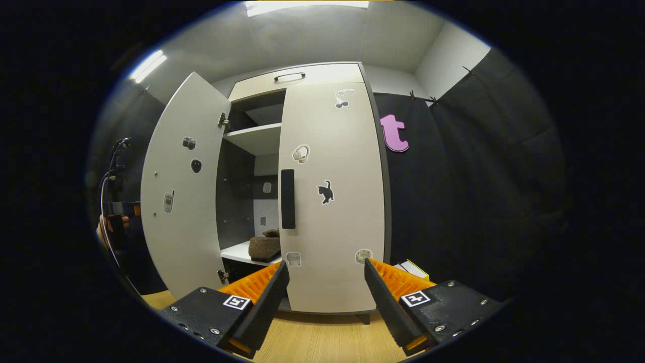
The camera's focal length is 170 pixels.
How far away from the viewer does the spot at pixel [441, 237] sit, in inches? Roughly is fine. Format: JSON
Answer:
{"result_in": 27}
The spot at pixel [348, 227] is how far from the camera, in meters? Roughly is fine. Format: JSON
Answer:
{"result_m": 0.36}
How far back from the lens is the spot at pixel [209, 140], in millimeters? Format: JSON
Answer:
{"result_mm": 378}
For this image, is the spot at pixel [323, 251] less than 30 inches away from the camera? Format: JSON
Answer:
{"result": true}
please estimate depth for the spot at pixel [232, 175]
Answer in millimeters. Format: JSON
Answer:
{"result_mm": 528}
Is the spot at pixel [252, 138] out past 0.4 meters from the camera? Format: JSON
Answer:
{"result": true}
